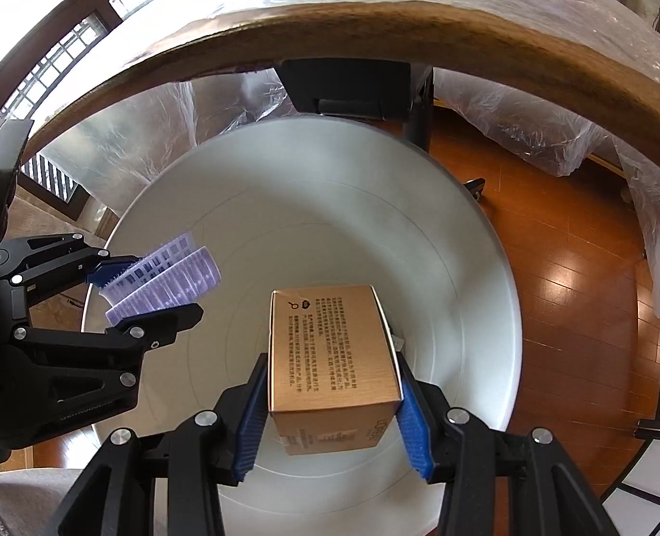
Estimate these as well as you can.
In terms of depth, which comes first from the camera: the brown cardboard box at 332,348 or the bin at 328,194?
the brown cardboard box
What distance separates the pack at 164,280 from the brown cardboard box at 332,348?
96mm
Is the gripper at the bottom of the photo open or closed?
It is partly open, with its fingers on either side of a box.
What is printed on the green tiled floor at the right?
The floor is reddish-brown wood, not green tile, and no printing is visible on it.
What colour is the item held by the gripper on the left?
Light purple.
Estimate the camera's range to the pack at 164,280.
137mm
